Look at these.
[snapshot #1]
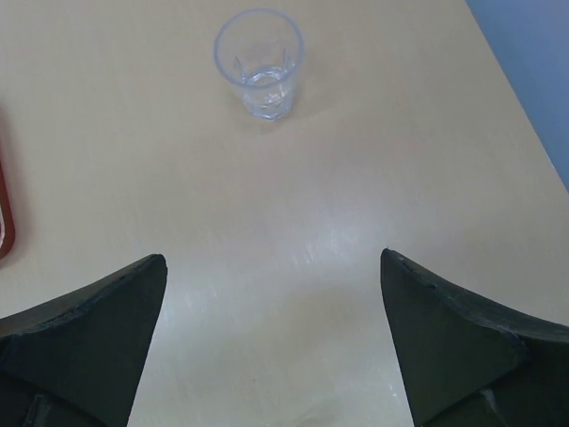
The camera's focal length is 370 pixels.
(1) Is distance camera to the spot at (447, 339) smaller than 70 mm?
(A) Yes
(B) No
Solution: (B)
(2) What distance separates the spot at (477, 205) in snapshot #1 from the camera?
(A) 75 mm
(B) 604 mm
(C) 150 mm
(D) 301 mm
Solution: (D)
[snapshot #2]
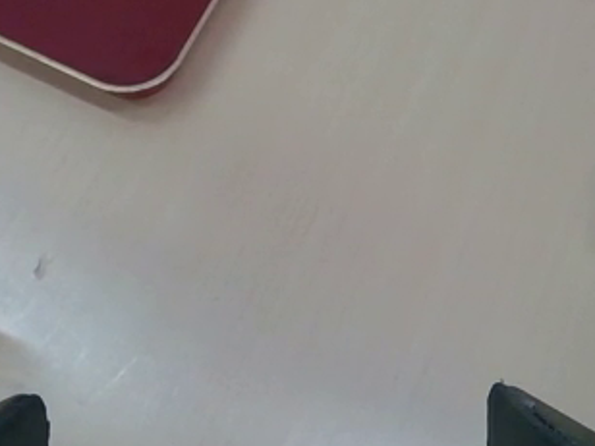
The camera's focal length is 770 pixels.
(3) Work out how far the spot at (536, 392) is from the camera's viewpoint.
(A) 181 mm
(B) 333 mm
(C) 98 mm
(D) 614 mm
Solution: (B)
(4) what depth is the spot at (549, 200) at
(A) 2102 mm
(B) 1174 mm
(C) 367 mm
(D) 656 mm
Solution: (C)
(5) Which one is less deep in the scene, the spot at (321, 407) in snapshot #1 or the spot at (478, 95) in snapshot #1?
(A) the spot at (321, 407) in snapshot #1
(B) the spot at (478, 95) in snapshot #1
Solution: (A)
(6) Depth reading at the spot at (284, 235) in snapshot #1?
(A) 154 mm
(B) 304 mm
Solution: (B)
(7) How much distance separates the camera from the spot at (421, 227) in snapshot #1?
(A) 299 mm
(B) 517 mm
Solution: (A)
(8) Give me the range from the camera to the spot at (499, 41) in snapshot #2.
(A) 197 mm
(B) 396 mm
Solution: (B)
